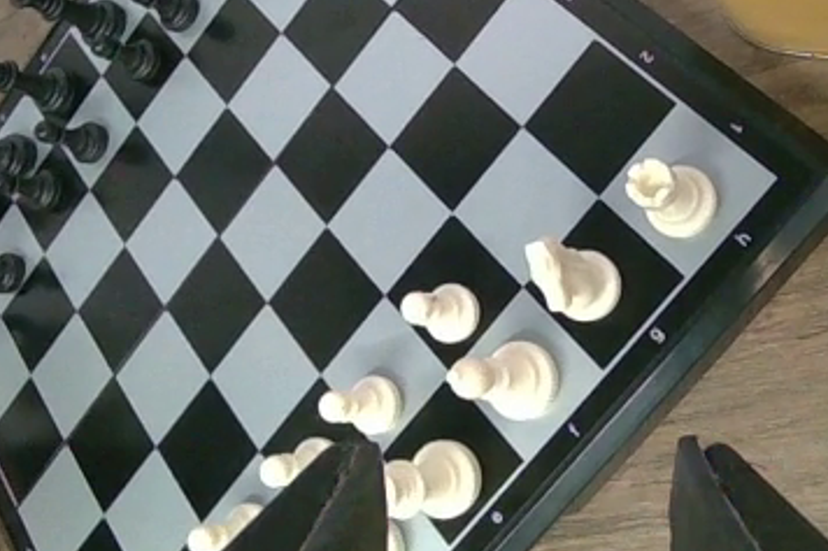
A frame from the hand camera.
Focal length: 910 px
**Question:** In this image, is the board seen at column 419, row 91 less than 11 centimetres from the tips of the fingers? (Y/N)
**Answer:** N

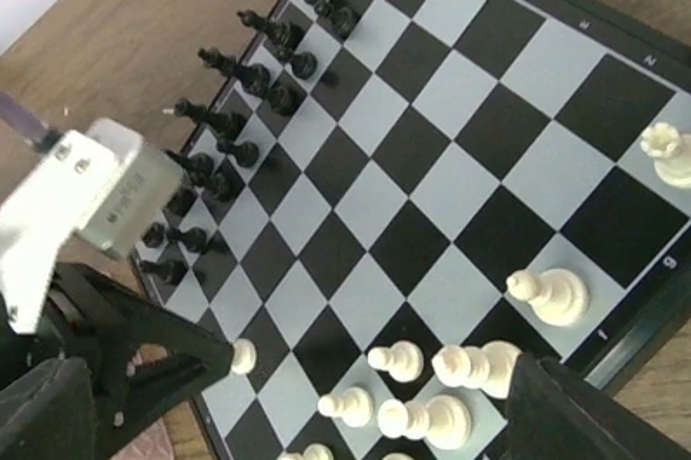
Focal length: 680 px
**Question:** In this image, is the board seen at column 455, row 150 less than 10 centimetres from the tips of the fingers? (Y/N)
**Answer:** N

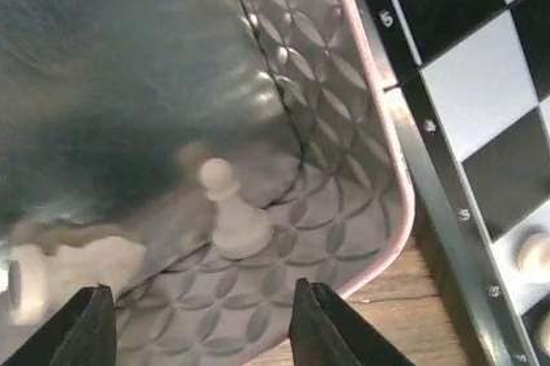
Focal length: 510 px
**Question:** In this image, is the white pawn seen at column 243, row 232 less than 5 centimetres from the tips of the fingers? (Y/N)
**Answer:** Y

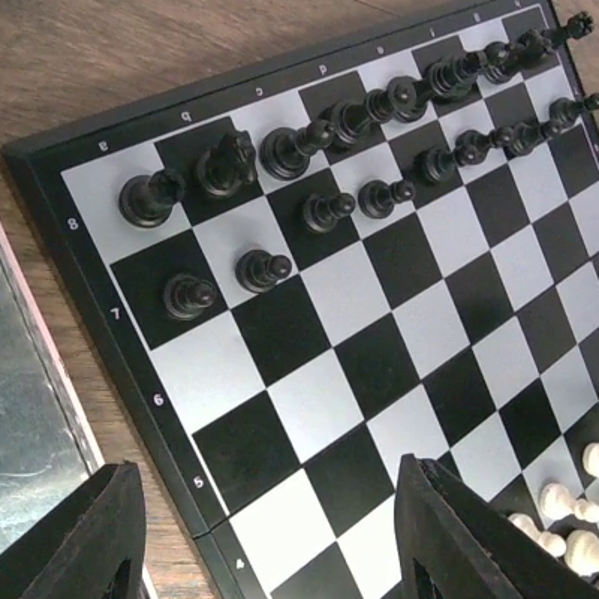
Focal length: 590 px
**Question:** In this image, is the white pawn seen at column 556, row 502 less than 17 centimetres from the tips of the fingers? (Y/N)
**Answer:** N

